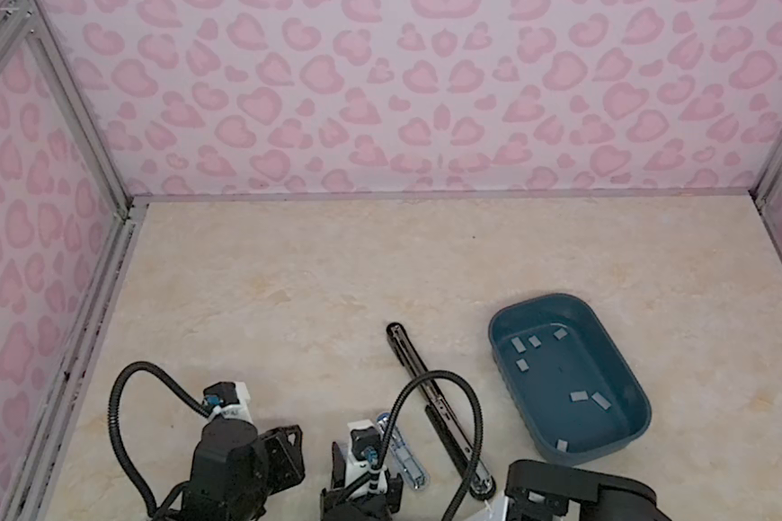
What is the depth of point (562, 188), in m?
1.26
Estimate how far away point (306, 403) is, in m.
0.98
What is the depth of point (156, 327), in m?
1.06
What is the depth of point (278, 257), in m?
1.16
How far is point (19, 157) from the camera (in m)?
0.98
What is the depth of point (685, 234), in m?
1.19
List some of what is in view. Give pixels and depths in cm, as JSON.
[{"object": "aluminium frame strut", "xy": [4, 19], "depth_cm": 91.1}, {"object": "teal plastic tray", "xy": [553, 338], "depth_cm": 103.1}]
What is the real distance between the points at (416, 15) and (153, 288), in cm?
61.1
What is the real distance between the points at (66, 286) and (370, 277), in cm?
50.0
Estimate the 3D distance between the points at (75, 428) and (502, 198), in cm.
78.6
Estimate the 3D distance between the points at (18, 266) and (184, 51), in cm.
40.3
